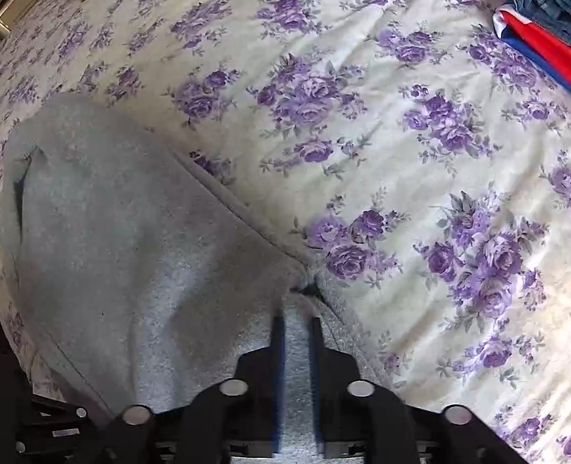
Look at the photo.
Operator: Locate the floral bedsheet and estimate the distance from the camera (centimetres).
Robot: <398, 154>, 17.8 cm
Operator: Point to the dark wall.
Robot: Dark wall not found
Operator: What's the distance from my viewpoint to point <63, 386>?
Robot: Around 16.7 cm
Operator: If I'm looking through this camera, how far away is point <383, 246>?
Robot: Around 16.8 cm
